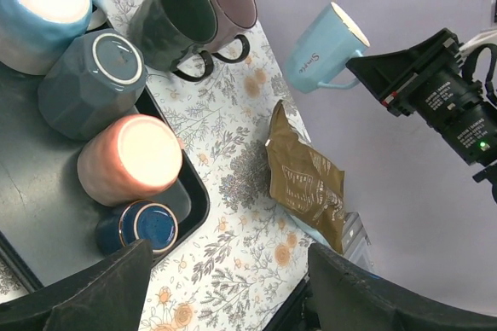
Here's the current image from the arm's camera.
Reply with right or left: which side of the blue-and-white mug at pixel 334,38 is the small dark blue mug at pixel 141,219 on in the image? left
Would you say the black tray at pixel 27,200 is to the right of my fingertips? No.
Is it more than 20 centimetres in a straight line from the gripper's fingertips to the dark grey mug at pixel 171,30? Yes.
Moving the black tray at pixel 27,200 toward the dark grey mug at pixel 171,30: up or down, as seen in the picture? up
